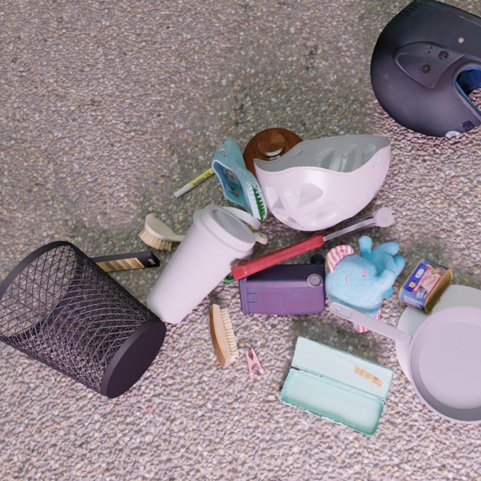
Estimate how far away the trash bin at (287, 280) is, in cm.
116.5
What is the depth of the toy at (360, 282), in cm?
114.0
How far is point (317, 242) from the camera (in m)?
1.14
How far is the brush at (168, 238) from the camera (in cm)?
124.2
